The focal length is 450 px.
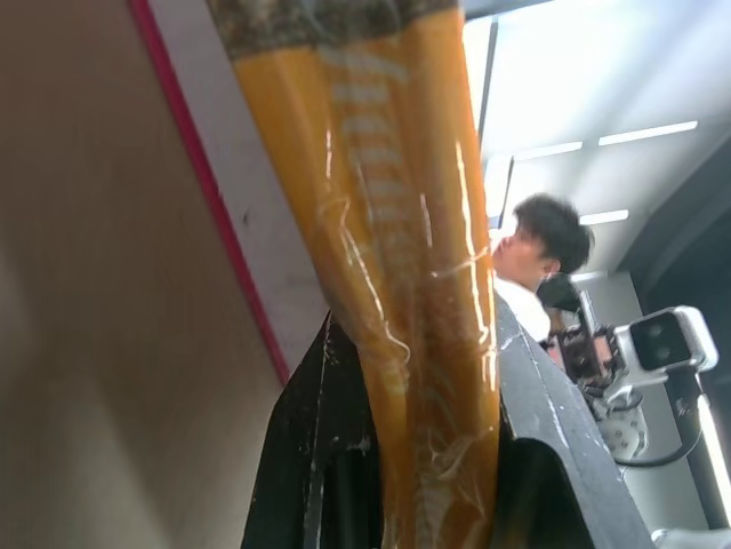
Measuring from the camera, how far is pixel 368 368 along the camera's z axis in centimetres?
6.1

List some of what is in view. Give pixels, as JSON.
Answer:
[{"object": "person", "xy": [537, 253]}, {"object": "book", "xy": [400, 286]}, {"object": "desk", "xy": [93, 286]}]

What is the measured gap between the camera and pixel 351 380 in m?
0.06

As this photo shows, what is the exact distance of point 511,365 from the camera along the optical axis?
68 mm

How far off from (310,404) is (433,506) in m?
0.02

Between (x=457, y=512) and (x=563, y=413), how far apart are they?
0.065ft

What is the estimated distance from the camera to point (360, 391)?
6.2 centimetres

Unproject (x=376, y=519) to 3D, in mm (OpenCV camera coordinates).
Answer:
(1, 34, 62)

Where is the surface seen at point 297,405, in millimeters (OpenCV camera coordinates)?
(-10, 19, 65)

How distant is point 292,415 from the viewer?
0.210 ft

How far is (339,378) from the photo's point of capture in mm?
65

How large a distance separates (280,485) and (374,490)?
12mm

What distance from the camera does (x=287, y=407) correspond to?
0.07 m

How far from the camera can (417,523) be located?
62mm
